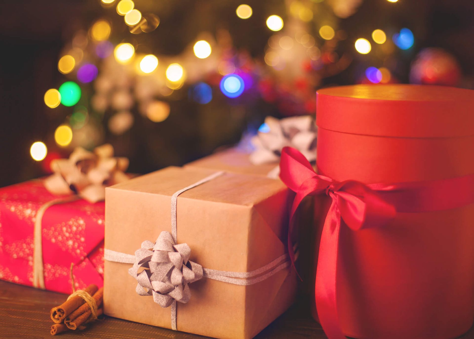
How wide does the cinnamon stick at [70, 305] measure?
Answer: 1.1 cm
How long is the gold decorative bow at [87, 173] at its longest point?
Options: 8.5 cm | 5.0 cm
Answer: 8.5 cm
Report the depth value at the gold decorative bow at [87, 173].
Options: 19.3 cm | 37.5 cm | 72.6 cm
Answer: 72.6 cm
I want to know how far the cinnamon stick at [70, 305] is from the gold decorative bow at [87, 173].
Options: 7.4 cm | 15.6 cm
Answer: 15.6 cm
